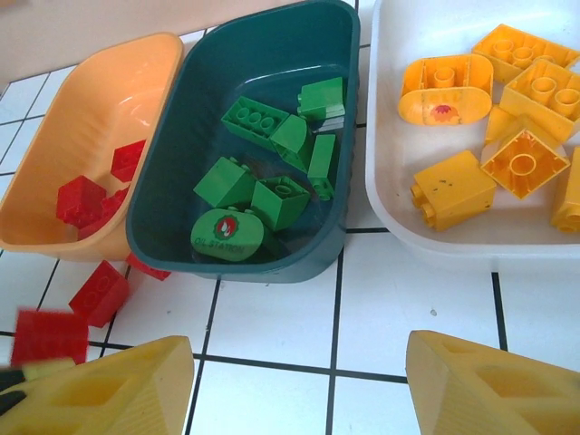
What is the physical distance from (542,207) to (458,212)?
0.055m

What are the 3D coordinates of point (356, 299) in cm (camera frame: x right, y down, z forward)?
(4.6, 5.4, 24.6)

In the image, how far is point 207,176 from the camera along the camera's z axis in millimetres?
299

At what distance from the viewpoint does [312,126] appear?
320 mm

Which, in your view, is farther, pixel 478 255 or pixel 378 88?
pixel 378 88

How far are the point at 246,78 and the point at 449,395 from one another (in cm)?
35.9

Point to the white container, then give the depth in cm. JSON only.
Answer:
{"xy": [435, 27], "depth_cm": 30.7}

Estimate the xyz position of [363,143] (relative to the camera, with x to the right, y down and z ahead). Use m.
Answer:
(0.062, -0.065, 0.299)

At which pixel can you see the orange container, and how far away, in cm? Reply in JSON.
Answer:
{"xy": [109, 100], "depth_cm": 43.1}

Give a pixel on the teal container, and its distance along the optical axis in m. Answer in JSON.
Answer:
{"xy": [263, 54], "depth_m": 0.350}

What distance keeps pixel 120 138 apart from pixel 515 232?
0.409 m

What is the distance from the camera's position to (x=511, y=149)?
20.8 centimetres

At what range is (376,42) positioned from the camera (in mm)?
253

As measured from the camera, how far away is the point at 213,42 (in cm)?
33.6

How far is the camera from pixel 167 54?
0.385 meters

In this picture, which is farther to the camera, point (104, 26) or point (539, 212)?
point (104, 26)

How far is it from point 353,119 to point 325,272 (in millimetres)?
109

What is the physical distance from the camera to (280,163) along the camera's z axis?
1.041ft

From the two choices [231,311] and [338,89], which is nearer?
[231,311]

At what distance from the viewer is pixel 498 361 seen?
71 mm
